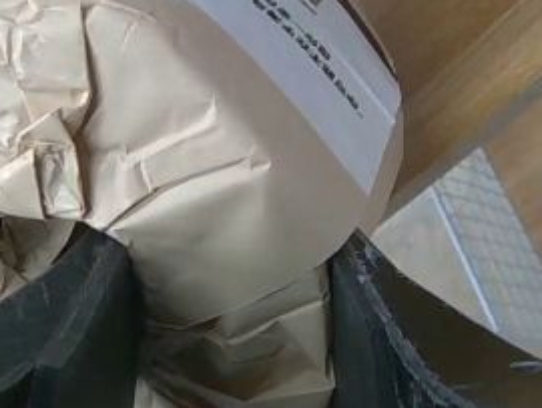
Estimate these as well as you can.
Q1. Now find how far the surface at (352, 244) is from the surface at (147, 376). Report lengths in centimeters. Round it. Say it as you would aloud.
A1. four centimetres

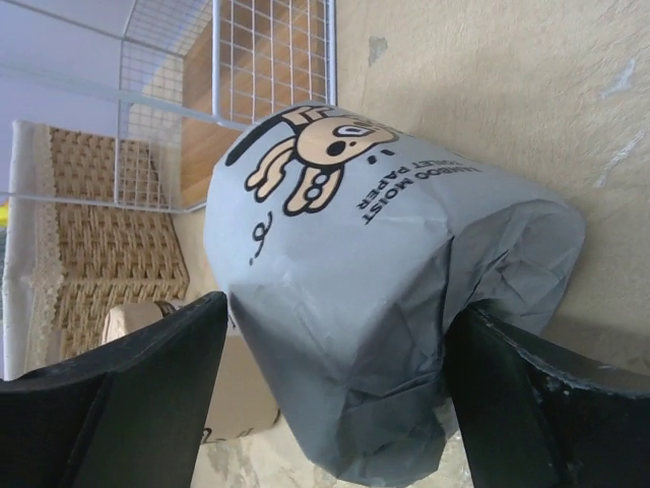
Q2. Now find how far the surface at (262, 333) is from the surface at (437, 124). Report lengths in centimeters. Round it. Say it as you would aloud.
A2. thirteen centimetres

